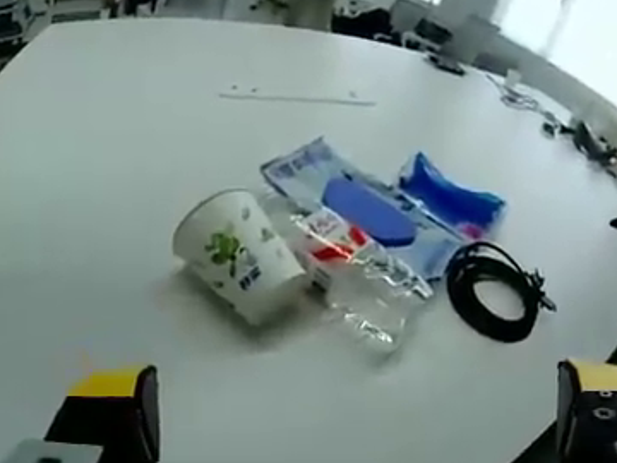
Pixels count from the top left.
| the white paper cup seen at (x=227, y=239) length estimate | 9 cm |
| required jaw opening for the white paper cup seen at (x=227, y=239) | 6 cm |
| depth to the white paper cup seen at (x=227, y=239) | 23 cm |
